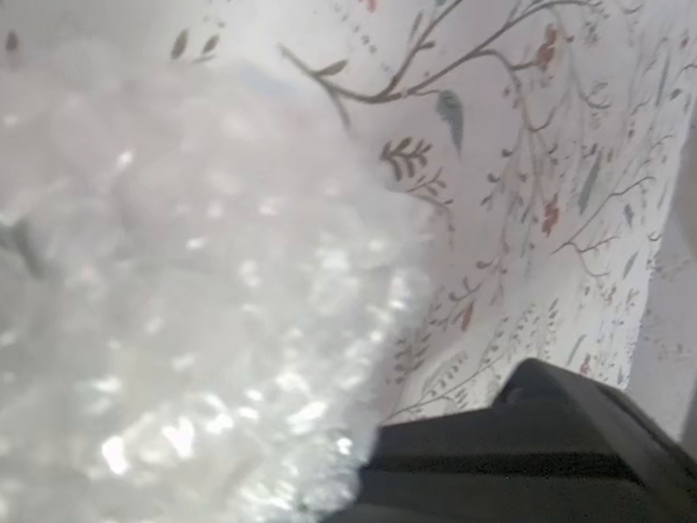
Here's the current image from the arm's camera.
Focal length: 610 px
<question>Hey, which is nearer the camera, the spot at (259, 44) or the spot at (358, 31)?
A: the spot at (259, 44)
B: the spot at (358, 31)</question>
<answer>A</answer>
<question>what depth is the spot at (496, 183) at
A: 17.8 in
B: 9.2 in</question>
<answer>B</answer>
<question>what's the real distance the spot at (421, 87) to the spot at (259, 44)
A: 2.6 in
B: 1.7 in</question>
<answer>A</answer>
<question>I'd like to know which is nearer the camera: the spot at (580, 308) or the spot at (403, 131).
A: the spot at (403, 131)
B: the spot at (580, 308)</question>
<answer>A</answer>
